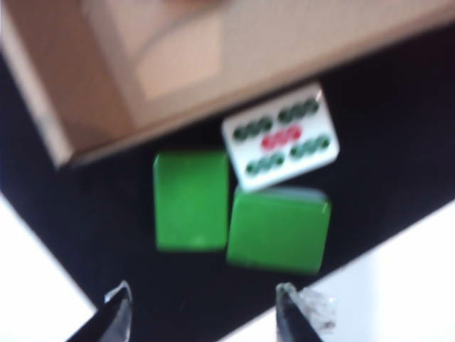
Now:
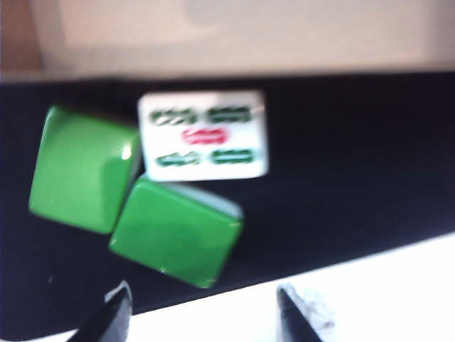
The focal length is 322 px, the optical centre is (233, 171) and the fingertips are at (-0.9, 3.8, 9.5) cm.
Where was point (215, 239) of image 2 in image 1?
[311, 228]
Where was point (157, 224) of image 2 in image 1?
[260, 228]
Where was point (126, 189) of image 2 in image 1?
[229, 206]
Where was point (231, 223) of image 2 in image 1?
[322, 210]
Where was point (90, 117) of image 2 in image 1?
[185, 155]
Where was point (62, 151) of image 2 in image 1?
[172, 190]
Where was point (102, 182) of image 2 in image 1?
[208, 205]
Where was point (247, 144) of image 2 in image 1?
[318, 133]
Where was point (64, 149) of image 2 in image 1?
[173, 187]
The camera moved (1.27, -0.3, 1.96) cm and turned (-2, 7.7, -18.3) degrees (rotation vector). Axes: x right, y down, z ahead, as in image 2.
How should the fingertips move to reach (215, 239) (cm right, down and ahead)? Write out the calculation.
Same point in image 1: (311, 228)
Lens distortion: small
Without the rotation = (311, 228) rotated by (2, -7.7, 18.3) degrees = (247, 230)
Parallax in x = 247 - 215 = 32 px
Pixels from centre = 247 - 233 = 14 px
Depth = (focal length · move right - pixels from centre · move ahead) / parallax = (322 · 1.27 - 14 · 1.96) / 32 = (408.94 - 27.44) / 32 = 381.5 / 32 = 11.9 cm
Right of the camera = (x - centre x) · depth / focal length = (215 - 233) · 11.9 / 322 = -0.7 cm
Down from the camera = (y - centre y) · depth / focal length = (239 - 171) · 11.9 / 322 = 2.5 cm
Offset = (right, down, depth) - fingertips = (-0.7, 2.5, 11.9) - (-0.9, 3.8, 9.5) = (0.2, -1.3, 2.4) cm
Between the fingers? no
